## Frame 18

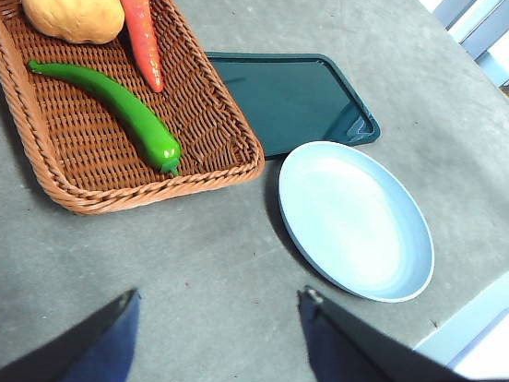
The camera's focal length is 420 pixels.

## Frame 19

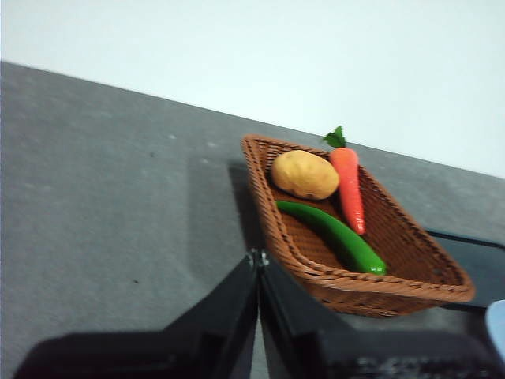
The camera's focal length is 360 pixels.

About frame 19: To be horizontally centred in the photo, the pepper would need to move left.
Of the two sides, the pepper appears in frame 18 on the left.
